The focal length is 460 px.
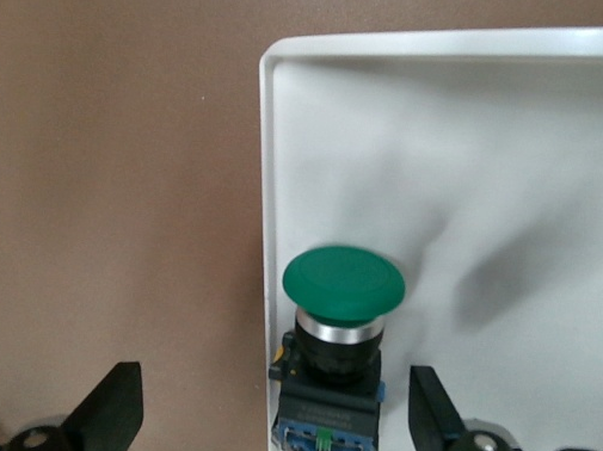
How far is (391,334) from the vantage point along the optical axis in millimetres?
239

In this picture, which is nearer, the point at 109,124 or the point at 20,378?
the point at 109,124

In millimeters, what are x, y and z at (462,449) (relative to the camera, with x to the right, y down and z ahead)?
(36, 50, 104)

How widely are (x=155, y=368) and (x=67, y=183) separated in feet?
0.423

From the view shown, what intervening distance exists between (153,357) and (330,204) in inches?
6.43

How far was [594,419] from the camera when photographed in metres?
0.233

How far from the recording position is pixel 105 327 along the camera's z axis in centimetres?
30.0

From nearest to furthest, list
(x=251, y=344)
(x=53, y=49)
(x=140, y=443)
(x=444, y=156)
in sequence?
(x=444, y=156), (x=53, y=49), (x=251, y=344), (x=140, y=443)

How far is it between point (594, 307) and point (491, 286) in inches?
1.89

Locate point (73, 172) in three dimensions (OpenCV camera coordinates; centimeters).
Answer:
(-13.1, -3.1, 26.5)

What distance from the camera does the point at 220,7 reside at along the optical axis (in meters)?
0.218

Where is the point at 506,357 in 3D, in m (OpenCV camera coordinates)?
(0.104, 0.066, 0.232)

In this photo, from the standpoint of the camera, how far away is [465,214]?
0.699ft

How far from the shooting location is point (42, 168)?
10.57 inches

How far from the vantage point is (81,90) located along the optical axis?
247mm

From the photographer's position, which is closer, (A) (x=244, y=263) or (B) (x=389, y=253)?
(B) (x=389, y=253)

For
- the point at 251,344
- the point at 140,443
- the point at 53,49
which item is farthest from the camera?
the point at 140,443

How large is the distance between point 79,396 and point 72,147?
178 millimetres

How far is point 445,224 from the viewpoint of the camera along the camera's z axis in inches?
8.50

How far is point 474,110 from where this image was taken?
7.81 inches

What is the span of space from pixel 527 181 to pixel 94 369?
28.8 centimetres

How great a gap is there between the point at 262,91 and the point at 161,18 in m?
0.064

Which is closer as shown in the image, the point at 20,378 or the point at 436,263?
the point at 436,263
